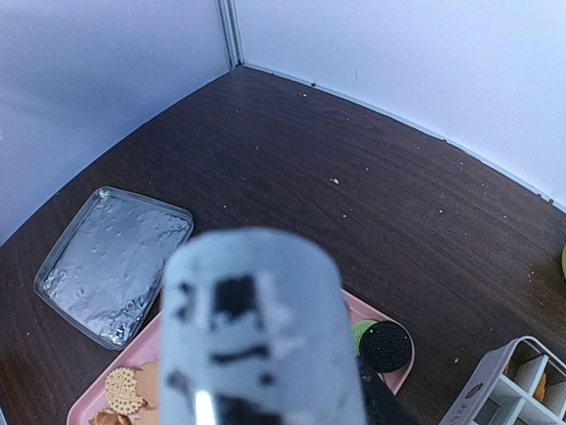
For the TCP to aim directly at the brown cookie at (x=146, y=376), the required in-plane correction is 12.9 centimeters to the left and 13.9 centimeters down.
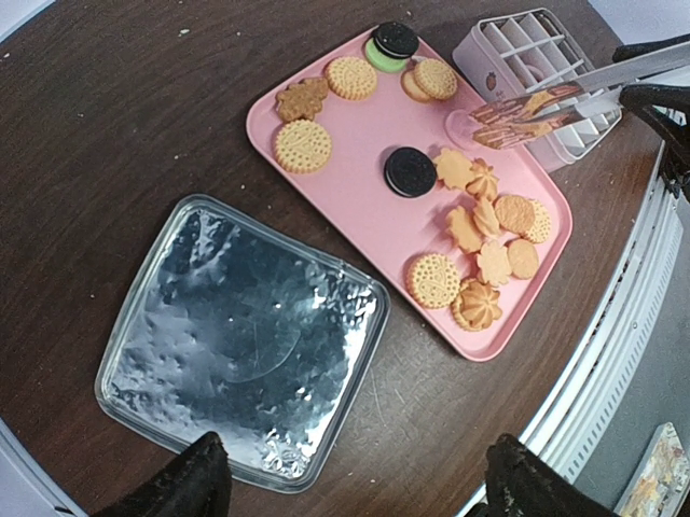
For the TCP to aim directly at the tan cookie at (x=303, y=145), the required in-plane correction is 4.5 centimeters to the left and 6.2 centimeters up.
